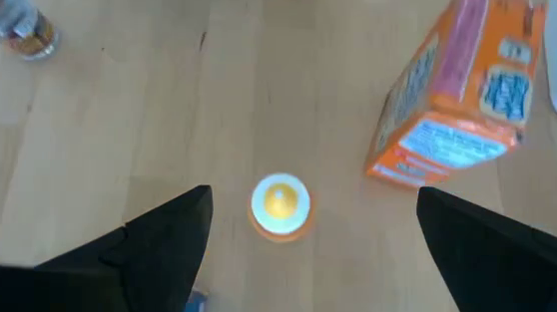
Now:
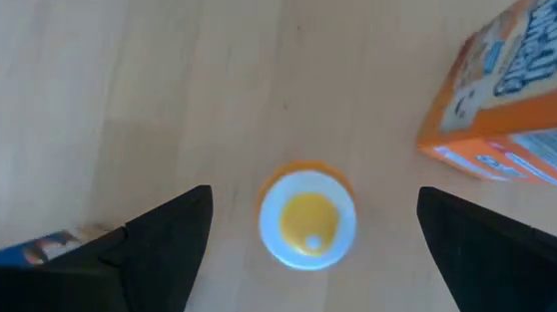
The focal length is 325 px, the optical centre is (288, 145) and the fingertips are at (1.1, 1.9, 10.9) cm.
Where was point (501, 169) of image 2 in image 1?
[412, 172]
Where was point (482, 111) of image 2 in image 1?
[390, 134]
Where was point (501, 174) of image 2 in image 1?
[415, 176]
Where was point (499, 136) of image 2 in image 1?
[395, 144]
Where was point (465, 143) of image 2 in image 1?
[384, 156]
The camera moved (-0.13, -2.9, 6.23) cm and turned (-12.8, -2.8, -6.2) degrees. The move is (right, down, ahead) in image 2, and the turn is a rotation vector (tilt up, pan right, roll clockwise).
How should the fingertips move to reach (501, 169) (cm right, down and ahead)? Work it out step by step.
Same point in image 1: (412, 172)
Lens distortion: small
Without the rotation = (412, 172) rotated by (12.8, 2.8, 6.2) degrees = (431, 113)
Shift in x = 431 - 501 = -70 px
Pixels from centre = 431 - 288 = 143 px
Depth = (focal length * move right - pixels from centre * move ahead) / shift = (325 * (-0.13) - 143 * 6.23) / (-70) = (-42.25 - 890.89) / (-70) = -933.14 / (-70) = 13.3 cm
Right of the camera = (x - centre x) * depth / focal length = (501 - 288) * 13.3 / 325 = 8.7 cm
Down from the camera = (y - centre y) * depth / focal length = (169 - 145) * 13.3 / 325 = 1.0 cm
Offset = (right, down, depth) - fingertips = (8.7, 1.0, 13.3) - (1.1, 1.9, 10.9) = (7.6, -0.9, 2.4) cm
Is that point where the fingertips would close? no
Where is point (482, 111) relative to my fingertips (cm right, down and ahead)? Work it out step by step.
Same point in image 1: (390, 134)
Lens distortion: small
Without the rotation = (390, 134) rotated by (12.8, 2.8, 6.2) degrees = (416, 72)
Shift in x = 416 - 482 = -66 px
Pixels from centre = 416 - 288 = 128 px
Depth = (focal length * move right - pixels from centre * move ahead) / shift = (325 * (-0.13) - 128 * 6.23) / (-66) = (-42.25 - 797.44) / (-66) = -839.69 / (-66) = 12.7 cm
Right of the camera = (x - centre x) * depth / focal length = (482 - 288) * 12.7 / 325 = 7.6 cm
Down from the camera = (y - centre y) * depth / focal length = (111 - 145) * 12.7 / 325 = -1.3 cm
Offset = (right, down, depth) - fingertips = (7.6, -1.3, 12.7) - (1.1, 1.9, 10.9) = (6.5, -3.2, 1.8) cm
Is that point where the fingertips would close? no
